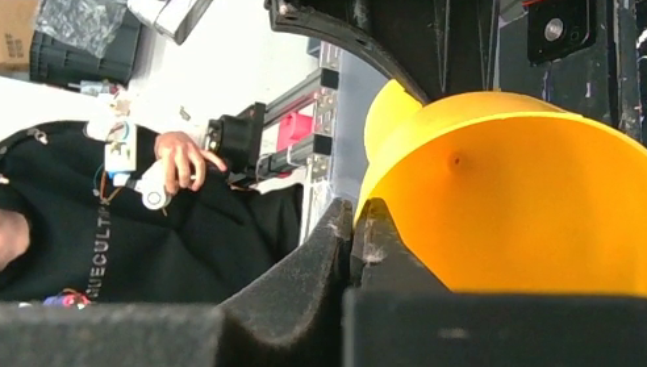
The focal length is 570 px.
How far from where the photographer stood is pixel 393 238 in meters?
0.109

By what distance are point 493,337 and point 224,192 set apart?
1101mm

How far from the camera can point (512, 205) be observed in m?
0.183

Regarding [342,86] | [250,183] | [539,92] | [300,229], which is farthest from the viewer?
[250,183]

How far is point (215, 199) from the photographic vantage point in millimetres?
1105

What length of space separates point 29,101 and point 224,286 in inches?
55.54

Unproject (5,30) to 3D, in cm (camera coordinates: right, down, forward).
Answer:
(-117.0, -57.0, 220.4)

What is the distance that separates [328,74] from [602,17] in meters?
0.527

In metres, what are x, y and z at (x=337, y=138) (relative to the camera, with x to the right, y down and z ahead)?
(0.023, -0.069, 0.868)

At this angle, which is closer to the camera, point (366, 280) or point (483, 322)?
point (483, 322)

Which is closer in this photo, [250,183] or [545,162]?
[545,162]

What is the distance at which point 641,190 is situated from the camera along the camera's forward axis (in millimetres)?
149

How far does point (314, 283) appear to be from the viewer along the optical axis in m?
0.088

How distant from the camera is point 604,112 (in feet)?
1.379

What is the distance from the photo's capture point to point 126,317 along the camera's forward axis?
3.5 centimetres

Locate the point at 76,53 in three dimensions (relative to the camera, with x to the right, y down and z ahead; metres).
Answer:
(-0.878, -0.471, 2.117)

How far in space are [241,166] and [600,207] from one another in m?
1.025

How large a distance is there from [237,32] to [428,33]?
2287mm

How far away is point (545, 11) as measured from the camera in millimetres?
489

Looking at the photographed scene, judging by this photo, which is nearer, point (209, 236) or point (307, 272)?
point (307, 272)

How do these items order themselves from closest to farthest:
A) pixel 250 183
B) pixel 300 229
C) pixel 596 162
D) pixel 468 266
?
pixel 596 162
pixel 468 266
pixel 300 229
pixel 250 183

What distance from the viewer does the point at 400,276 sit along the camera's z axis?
9.0 centimetres

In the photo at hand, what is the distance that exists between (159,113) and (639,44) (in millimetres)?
903
